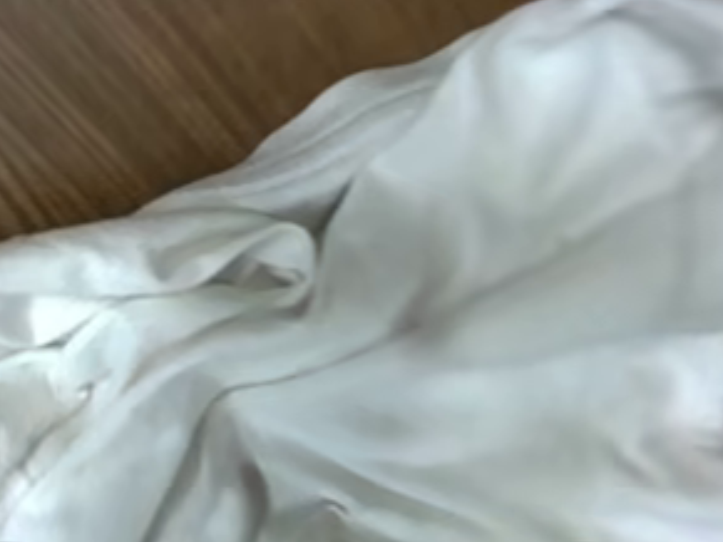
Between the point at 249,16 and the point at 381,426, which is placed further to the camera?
the point at 381,426

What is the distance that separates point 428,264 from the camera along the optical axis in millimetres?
194

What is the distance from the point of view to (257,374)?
0.637ft

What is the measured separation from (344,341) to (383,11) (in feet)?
0.250

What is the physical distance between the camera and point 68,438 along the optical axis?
0.602ft

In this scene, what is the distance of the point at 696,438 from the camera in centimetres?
24.1

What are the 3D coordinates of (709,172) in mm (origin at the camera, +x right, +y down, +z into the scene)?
(79, -22, 191)

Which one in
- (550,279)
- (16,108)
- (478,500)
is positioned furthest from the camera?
(478,500)

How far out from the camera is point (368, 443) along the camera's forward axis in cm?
21.0

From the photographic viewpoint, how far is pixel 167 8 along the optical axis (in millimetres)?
175

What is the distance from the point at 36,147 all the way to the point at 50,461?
0.240ft

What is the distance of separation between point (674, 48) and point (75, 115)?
13.2 centimetres

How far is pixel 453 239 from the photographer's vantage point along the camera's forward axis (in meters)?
0.193

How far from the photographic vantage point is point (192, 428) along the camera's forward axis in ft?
0.638

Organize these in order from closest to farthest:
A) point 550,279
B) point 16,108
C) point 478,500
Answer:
point 16,108
point 550,279
point 478,500

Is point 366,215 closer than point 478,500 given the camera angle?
Yes

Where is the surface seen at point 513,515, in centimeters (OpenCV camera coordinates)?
(4.3, 7.1, 23.4)

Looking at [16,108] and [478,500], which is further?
[478,500]

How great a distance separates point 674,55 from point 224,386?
125mm

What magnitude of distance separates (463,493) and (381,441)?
3.3cm

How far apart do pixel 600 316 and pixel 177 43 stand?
118 millimetres

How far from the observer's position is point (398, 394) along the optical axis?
20.5 centimetres

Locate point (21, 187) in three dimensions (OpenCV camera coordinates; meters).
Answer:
(-0.080, -0.019, 0.184)
